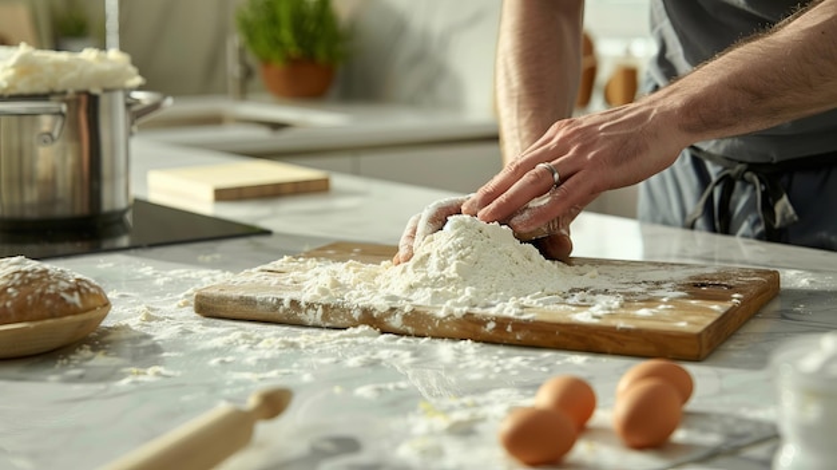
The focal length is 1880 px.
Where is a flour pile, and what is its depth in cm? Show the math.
Location: (444, 275)
Opposite edges: (257, 269), (594, 269)
Span in the image = 594 - 257 = 337 px
Physical span ~ 27.0 cm
Distance = focal length * physical span / span in the image = 1880 * 27.0 / 337 = 150.6 cm
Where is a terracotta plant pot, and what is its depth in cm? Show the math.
Location: (297, 79)
Opposite edges: (262, 78), (333, 79)
Span in the image = sqrt((333 - 262)**2 + (79 - 78)**2) = 71 px
Physical span ~ 14.4 cm
Distance = focal length * physical span / span in the image = 1880 * 14.4 / 71 = 381.3 cm
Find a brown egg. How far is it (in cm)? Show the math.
Location: (659, 372)
Opposite edges: (623, 375), (693, 382)
Span in the image = sqrt((693 - 623)**2 + (382 - 375)**2) = 70 px
Physical span ~ 4.6 cm
Distance = focal length * physical span / span in the image = 1880 * 4.6 / 70 = 123.5 cm
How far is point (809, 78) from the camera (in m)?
1.618
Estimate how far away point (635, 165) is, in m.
1.596
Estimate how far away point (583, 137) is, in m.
1.616
